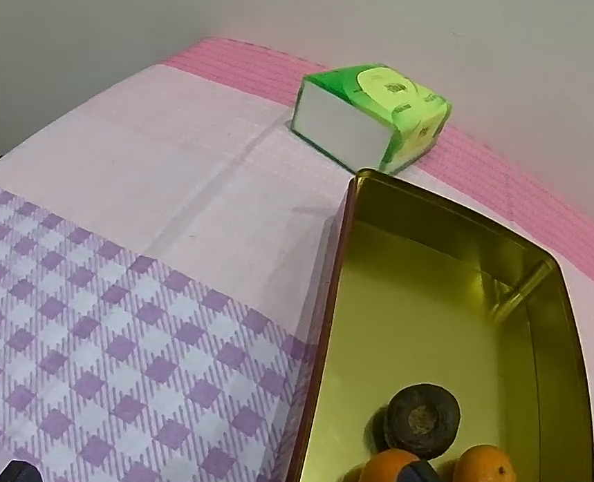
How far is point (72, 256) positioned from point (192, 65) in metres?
0.311

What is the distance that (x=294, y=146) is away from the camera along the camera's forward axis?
0.374 meters

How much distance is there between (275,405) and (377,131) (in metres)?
0.231

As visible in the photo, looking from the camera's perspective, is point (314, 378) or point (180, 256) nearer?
point (314, 378)

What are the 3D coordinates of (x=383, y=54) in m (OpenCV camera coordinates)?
(0.115, -0.239, 0.499)

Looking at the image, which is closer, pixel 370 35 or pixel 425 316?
pixel 425 316

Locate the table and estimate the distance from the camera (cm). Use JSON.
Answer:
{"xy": [98, 302], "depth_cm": 22.0}

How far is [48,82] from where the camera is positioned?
0.709 meters

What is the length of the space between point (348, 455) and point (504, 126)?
455 mm

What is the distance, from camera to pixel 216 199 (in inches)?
11.83

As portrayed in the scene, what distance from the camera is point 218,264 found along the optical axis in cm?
25.7

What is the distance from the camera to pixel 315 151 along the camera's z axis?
0.376 meters

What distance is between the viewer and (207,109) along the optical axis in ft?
1.279

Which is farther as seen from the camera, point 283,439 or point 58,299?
point 58,299

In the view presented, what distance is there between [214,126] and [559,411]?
1.153 ft

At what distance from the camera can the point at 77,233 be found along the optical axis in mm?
250

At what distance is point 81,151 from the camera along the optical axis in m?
0.311

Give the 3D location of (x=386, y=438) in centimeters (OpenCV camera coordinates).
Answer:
(4.9, 9.7, 19.8)
